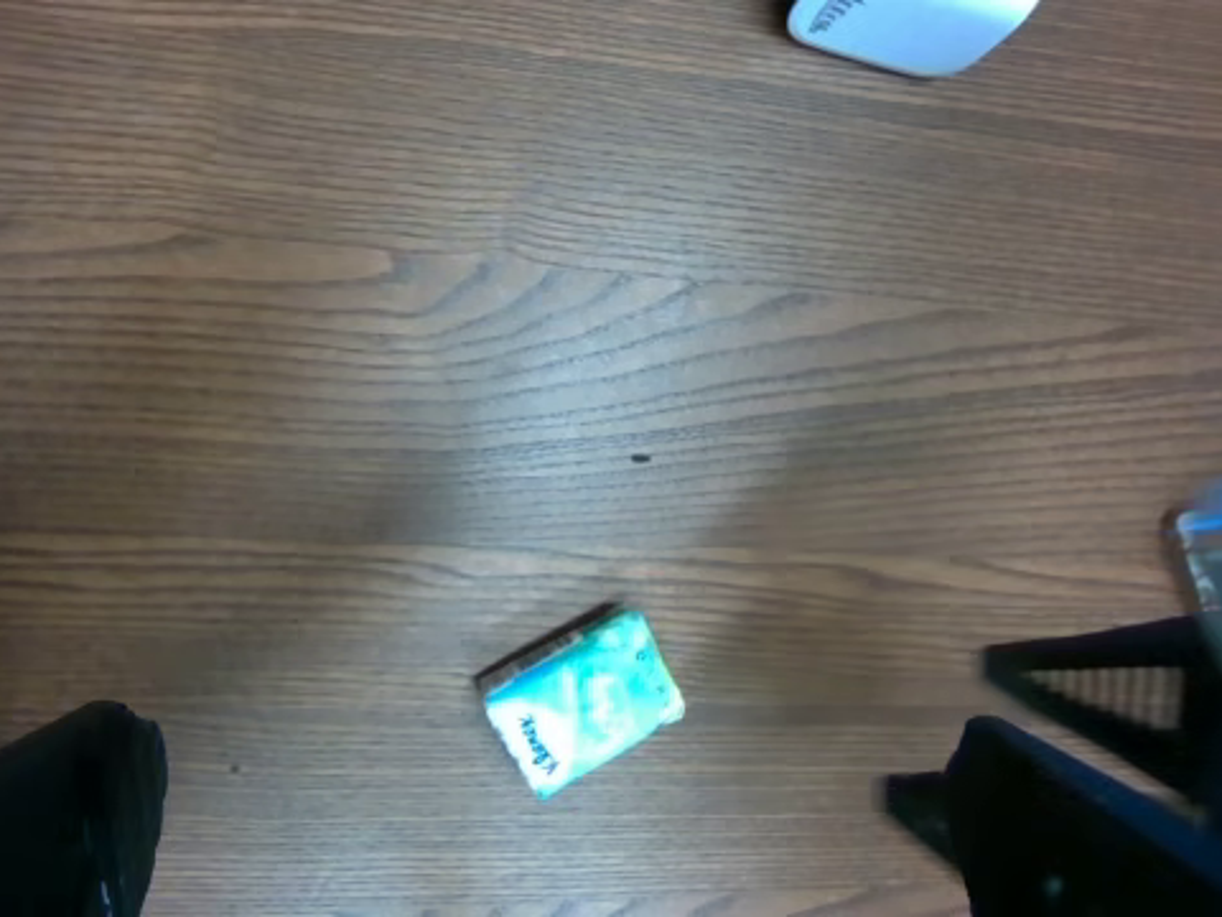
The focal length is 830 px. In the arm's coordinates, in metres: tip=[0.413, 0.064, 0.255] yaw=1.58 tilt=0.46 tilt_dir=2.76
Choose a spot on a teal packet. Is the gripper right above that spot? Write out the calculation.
Teal packet: at (584, 696)
Where the gripper would land: (430, 515)
Error right in the picture ≈ 0.062 m
Error up in the picture ≈ -0.072 m
Picture right, in the arm's axes = (cos(yaw), sin(yaw)) = (cos(1.58), sin(1.58)) = (-0.009, 1.000)
Picture up, in the arm's axes = (-sin(yaw), cos(yaw)) = (-1.000, -0.009)
Move = error right * picture right + error up * picture up = 0.062 * (-0.009, 1.000) + (-0.072) * (-1.000, -0.009) = (0.071, 0.063) m
New position = tip + move = (0.413, 0.064) + (0.071, 0.063) = (0.484, 0.127) m
Distance to move = sqrt(0.071^2 + 0.063^2) = 0.095 m
Lined up (within 0.02 m)? 0.095 >= 0.02, so no
